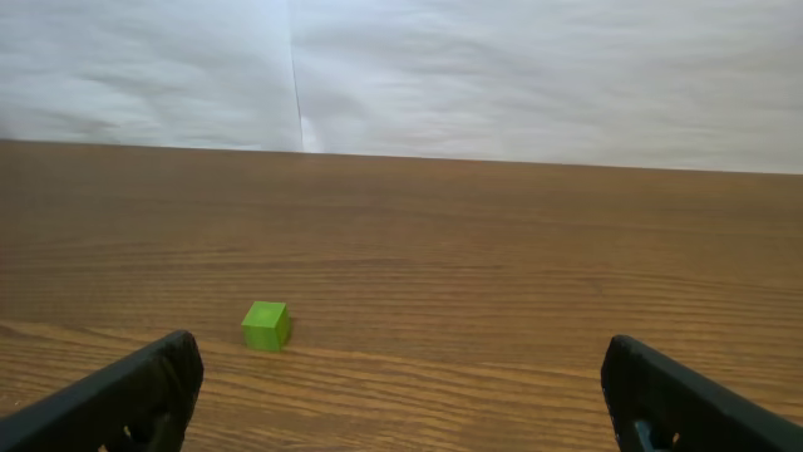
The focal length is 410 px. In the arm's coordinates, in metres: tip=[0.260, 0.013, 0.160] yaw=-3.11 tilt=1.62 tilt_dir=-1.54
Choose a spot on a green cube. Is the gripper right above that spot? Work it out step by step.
Green cube: at (267, 325)
Going straight down, the gripper lands: below the image
Gap right in the image ≈ -0.110 m
Gap up in the image ≈ 0.148 m
Image right, in the arm's axes = (cos(yaw), sin(yaw)) = (cos(-3.11), sin(-3.11)) = (-1.000, -0.032)
Image up, in the arm's axes = (-sin(yaw), cos(yaw)) = (0.032, -1.000)
Move = gap right × image right + gap up × image up = -0.110 × (-1.000, -0.032) + 0.148 × (0.032, -1.000) = (0.115, -0.144) m
Target = tip + move = (0.260, 0.013) + (0.115, -0.144) = (0.375, -0.131) m
Length of the move = √(0.115² + (-0.144)²) = 0.184 m
Lined up (within 0.02 m)? 0.184 ≥ 0.02, so no
